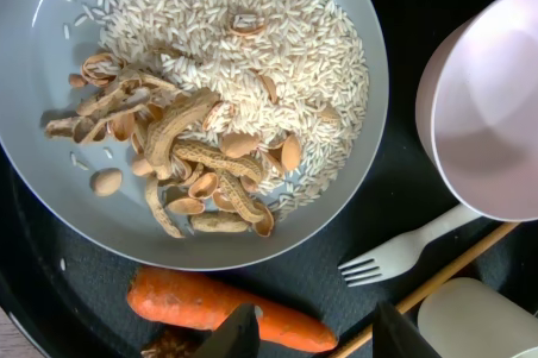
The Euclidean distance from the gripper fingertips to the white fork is 15.8 cm.
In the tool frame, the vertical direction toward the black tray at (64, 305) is down.
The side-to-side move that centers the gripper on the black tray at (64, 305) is 14.8 cm left.
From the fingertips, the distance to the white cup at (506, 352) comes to 14.8 cm.
